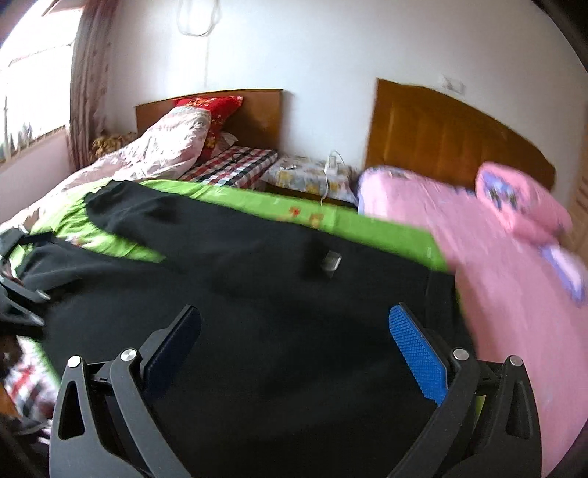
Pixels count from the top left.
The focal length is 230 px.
**Please tell me the depth of the point at column 234, row 243 as seen from the camera. Measure in centimetres. Roughly is fine. Tell me briefly.**
Maybe 33 centimetres.

**Where along the depth axis is the point at column 234, row 113, counting from the camera (centimetres)? Roughly is fine. Tell me briefly.**
Roughly 141 centimetres from the viewpoint.

**The point at column 257, row 328 from the point at column 441, row 359, distance (centimetres)? Roughly is fine. Tell me briefly.**
Close to 20 centimetres.

**Tell me how far into the scene the point at column 380, row 99 sits, measured from the camera. Measure in centimetres. Roughly is fine. Tell me briefly.**
Close to 111 centimetres.

**How much distance separates the camera from the point at column 257, row 328 (centimetres)? Roughly is fine. Tell me briefly.**
Depth: 24 centimetres.

**Depth ordering question: the point at column 405, row 82 in front of the point at column 234, row 266 relative to the camera? Yes or no?**
No

**What is the true 3D distance from the point at column 405, row 82 to the point at column 234, row 266 (centimetres)? Roughly is fine. Answer in a sentence.**
It's about 156 centimetres.

**Give me the depth of the point at column 441, row 359. Measure in centimetres. Roughly is fine. Answer in a sentence.**
It's about 6 centimetres away.

